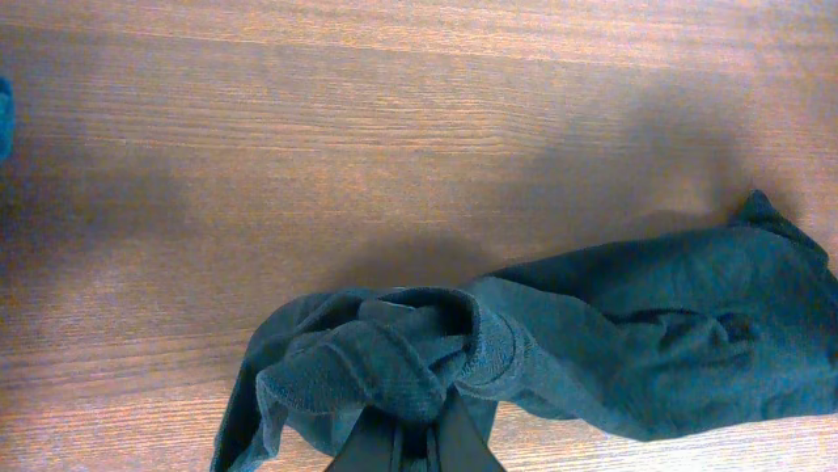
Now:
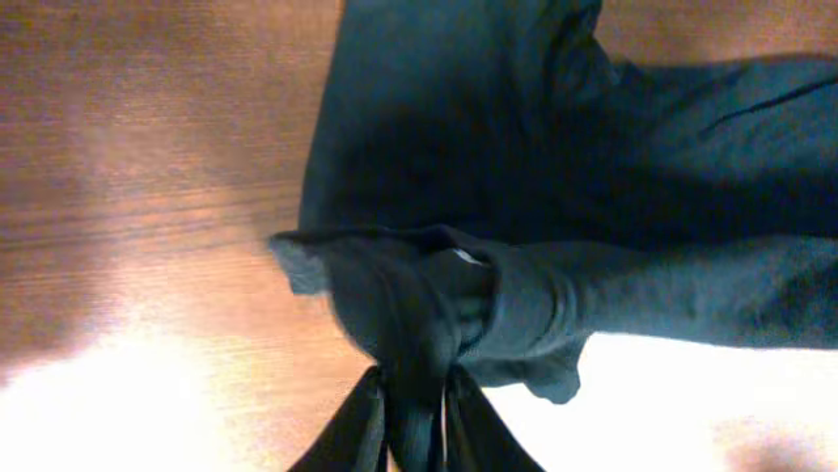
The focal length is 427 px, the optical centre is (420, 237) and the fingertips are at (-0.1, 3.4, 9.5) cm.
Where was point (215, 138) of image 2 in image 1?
[164, 298]
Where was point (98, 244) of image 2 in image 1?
[36, 388]
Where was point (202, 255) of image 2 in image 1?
[123, 400]
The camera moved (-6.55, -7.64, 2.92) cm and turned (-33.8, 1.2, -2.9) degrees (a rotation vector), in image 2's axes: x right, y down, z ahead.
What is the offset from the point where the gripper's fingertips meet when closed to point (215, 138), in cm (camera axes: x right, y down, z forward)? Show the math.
Match in image 1: (164, 298)
Lens distortion: small
Corrected for the turn = (164, 298) rotated by (33.8, -1.2, 2.9) degrees = (126, 15)
Disparity in y = 15 - 138 = -123 px
Pixels from centre = 15 - 237 = -222 px
Depth = (focal length × move down - pixels from centre × move ahead) / disparity = (427 × (-7.64) - (-222) × 2.92) / (-123) = (-3262.28 - (-648.24)) / (-123) = -2614.04 / (-123) = 21.3 cm
Right of the camera = (x - centre x) × depth / focal length = (215 - 420) × 21.3 / 427 = -10.2 cm
Down from the camera = (y - centre y) × depth / focal length = (138 - 237) × 21.3 / 427 = -4.9 cm
Offset = (right, down, depth) - fingertips = (-10.2, -4.9, 21.3) - (-0.1, 3.4, 9.5) = (-10.1, -8.3, 11.8) cm
Between the fingers? no
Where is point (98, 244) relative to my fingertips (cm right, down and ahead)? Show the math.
Match in image 1: (36, 388)
Lens distortion: small
Corrected for the turn = (36, 388) rotated by (33.8, -1.2, 2.9) degrees = (25, 108)
Disparity in y = 108 - 244 = -136 px
Pixels from centre = 108 - 237 = -129 px
Depth = (focal length × move down - pixels from centre × move ahead) / disparity = (427 × (-7.64) - (-129) × 2.92) / (-136) = (-3262.28 - (-376.68)) / (-136) = -2885.6 / (-136) = 21.2 cm
Right of the camera ≈ -16.2 cm
Down from the camera ≈ 0.4 cm
Offset = (right, down, depth) - fingertips = (-16.2, 0.4, 21.2) - (-0.1, 3.4, 9.5) = (-16.1, -3.0, 11.7) cm
Between the fingers? no
